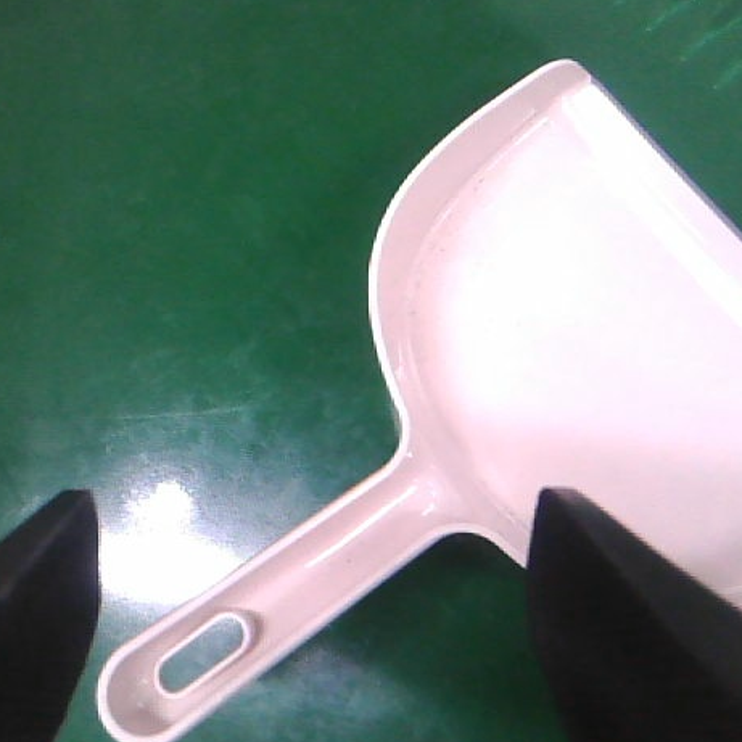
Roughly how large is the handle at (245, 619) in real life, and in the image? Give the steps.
True size ≈ 12.4 cm
Endpoints: (106, 724), (430, 481)
Size in pixels = √((430 - 106)² + (724 - 481)²) = 405 px
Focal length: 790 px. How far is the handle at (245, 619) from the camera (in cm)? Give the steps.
Distance = focal length · true size / size in pixels = 790 · 12.4 / 405 = 24.2 cm
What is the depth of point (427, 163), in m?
0.313
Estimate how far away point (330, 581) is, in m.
0.252
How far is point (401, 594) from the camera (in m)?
0.321
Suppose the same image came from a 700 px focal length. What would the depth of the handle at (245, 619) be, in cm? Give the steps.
Distance = focal length · true size / size in pixels = 700 · 12.4 / 405 = 21.4 cm
